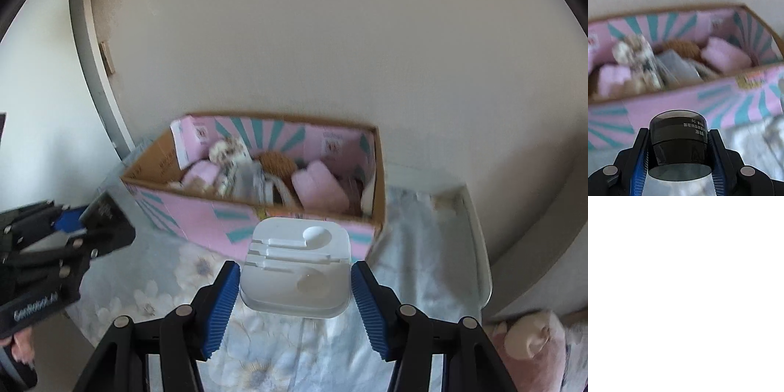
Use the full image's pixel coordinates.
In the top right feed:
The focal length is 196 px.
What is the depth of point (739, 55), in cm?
31.7
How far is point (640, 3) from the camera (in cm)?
30.9
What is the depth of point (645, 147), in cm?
10.1
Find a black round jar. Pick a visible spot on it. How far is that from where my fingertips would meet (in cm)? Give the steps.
Where the fingertips would meet: pixel (677, 144), depth ≈ 13.1 cm
Black round jar: pixel (678, 144), depth ≈ 9.8 cm
Ahead = object depth - fingertip depth = 9.8 - 13.1 = -3.3 cm
Right of the fingertips ≈ 0.1 cm
Down from the fingertips ≈ -0.9 cm
Straight-line distance = √(ahead² + right² + down²) = √((-3.3)² + 0.1² + (-0.9)²) = 3.4 cm
